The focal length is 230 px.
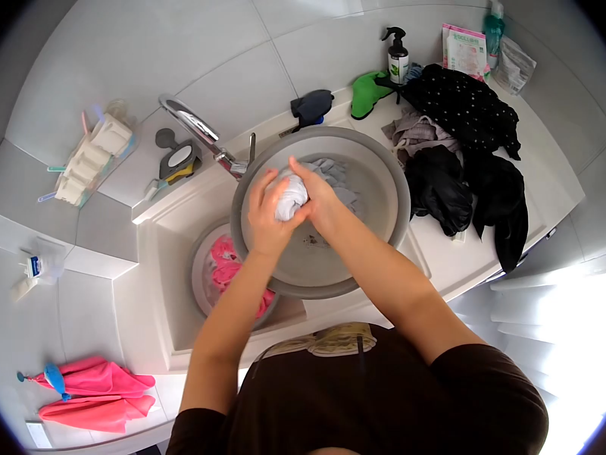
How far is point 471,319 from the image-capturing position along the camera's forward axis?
48.33 inches

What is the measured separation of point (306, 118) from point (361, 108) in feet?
0.551

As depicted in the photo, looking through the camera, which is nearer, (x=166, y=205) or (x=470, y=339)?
(x=470, y=339)

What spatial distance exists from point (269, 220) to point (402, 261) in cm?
20.8

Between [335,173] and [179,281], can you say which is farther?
[179,281]

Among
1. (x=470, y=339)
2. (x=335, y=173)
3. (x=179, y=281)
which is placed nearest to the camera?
(x=470, y=339)

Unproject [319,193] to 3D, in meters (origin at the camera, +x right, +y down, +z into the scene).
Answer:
(0.028, -0.056, 0.383)

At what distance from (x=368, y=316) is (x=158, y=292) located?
65.5 centimetres

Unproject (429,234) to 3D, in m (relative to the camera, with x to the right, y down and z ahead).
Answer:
(0.281, 0.014, 0.462)

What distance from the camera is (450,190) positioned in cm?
40.1

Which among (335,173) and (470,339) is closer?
(470,339)

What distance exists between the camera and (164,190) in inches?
28.96

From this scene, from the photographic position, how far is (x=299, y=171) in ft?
1.296

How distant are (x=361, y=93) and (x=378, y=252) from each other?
49.6 cm

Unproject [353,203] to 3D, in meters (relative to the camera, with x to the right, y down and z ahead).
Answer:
(0.111, -0.053, 0.502)

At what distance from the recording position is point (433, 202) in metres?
0.423

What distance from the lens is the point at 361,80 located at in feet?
1.851

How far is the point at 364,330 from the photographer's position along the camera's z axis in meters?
0.255

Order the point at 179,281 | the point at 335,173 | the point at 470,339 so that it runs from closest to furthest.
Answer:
1. the point at 470,339
2. the point at 335,173
3. the point at 179,281

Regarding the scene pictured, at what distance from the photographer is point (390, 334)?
9.61 inches

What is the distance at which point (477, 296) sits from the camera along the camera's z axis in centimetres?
110.9

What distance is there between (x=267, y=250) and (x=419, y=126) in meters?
0.453

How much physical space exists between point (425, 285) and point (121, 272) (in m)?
0.990
